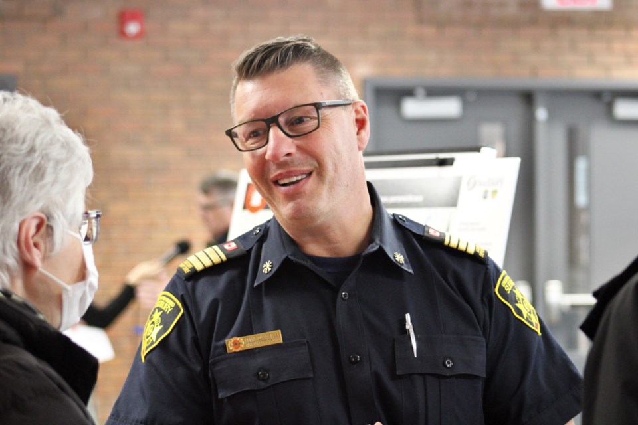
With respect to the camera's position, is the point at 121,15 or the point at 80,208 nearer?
the point at 80,208

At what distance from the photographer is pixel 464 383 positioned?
5.64ft

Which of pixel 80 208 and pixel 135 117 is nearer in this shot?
pixel 80 208

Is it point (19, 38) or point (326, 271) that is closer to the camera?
point (326, 271)

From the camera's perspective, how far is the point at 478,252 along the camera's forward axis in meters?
1.83

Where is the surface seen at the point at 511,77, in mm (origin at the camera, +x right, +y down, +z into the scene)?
(1387, -975, 5449)

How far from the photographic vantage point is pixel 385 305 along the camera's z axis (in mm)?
1755

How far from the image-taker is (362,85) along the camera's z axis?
5.35 meters

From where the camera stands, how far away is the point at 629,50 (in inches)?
218

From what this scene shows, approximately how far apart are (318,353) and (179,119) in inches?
149

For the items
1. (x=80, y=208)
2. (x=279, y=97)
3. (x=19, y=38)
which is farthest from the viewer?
(x=19, y=38)

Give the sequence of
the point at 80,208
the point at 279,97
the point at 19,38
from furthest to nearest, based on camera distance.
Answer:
the point at 19,38, the point at 279,97, the point at 80,208

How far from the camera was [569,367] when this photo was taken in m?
1.80

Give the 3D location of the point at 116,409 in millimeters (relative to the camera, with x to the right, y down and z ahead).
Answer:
(-448, 437, 1675)

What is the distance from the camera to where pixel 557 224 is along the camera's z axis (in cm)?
548

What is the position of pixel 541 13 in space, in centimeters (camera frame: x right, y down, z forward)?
(159, -143, 542)

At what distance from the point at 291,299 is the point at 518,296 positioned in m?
0.56

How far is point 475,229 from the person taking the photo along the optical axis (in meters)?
2.19

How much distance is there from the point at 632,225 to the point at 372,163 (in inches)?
150

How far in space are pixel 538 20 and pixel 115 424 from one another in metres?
4.67

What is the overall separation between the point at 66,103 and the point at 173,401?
12.9 ft

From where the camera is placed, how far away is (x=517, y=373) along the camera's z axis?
5.80 ft

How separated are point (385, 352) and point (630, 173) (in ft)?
14.5
